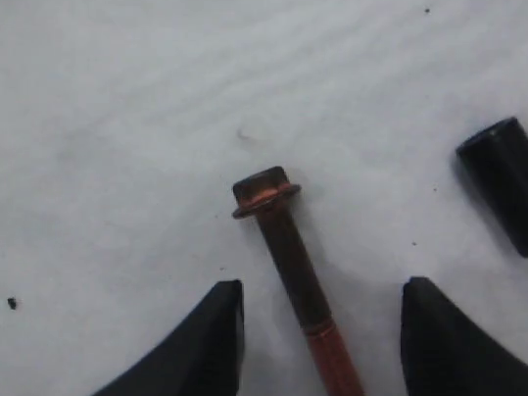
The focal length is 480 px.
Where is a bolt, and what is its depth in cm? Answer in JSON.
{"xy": [262, 194], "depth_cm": 13.4}
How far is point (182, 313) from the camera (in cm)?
15.2
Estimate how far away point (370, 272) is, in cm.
14.6
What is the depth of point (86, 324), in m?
0.156
